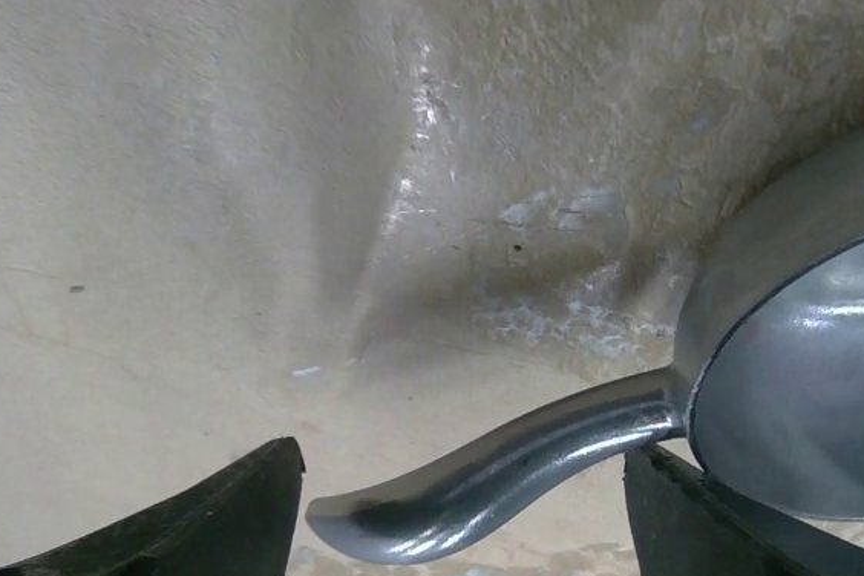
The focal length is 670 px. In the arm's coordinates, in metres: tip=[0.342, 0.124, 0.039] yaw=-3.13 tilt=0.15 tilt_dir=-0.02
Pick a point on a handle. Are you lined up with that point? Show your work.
Handle: pixel (403, 523)
Where the gripper would land: (458, 493)
Offset right in the picture ≈ -0.010 m
Offset up in the picture ≈ 0.007 m (measured parallel to the ground, though from here the point appears below the landing spot)
Picture right, in the arm's axes = (cos(yaw), sin(yaw)) = (cos(-3.13), sin(-3.13)) = (-1.000, -0.012)
Picture up, in the arm's axes = (-sin(yaw), cos(yaw)) = (0.012, -1.000)
Move = offset right × picture right + offset up × picture up = -0.010 × (-1.000, -0.012) + 0.007 × (0.012, -1.000) = (0.010, -0.007) m
New position = tip + move = (0.342, 0.124) + (0.010, -0.007) = (0.352, 0.117) m
Distance to move = √(0.010² + (-0.007)²) = 0.012 m
Lined up (within 0.02 m)? 0.012 < 0.02, so yes
